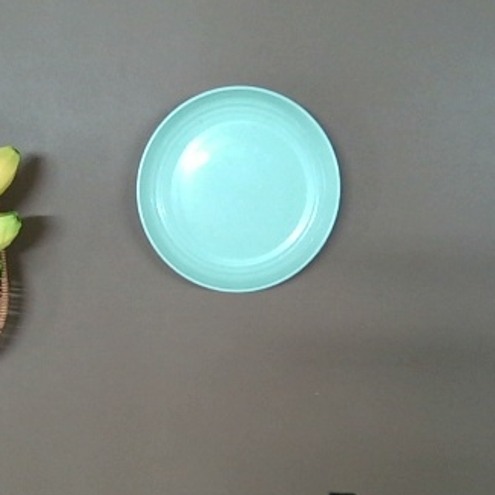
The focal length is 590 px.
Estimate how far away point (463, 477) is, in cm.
64.7
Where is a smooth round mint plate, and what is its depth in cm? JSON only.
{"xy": [239, 187], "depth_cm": 59.2}
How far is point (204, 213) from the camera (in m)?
0.60
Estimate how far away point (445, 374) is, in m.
0.62
